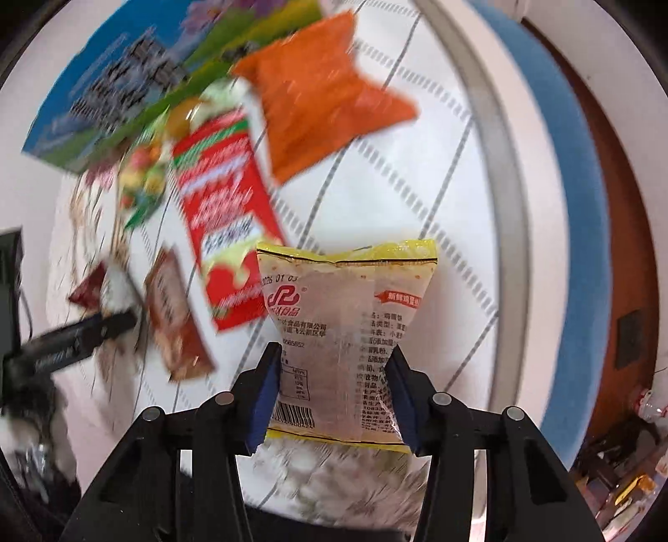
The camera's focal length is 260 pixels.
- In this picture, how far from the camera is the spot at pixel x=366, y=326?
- 9.1 cm
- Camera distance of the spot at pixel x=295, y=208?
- 12.6 cm
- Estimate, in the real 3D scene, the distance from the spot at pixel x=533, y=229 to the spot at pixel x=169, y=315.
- 21.5 cm
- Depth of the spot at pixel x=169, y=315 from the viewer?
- 14.7 cm
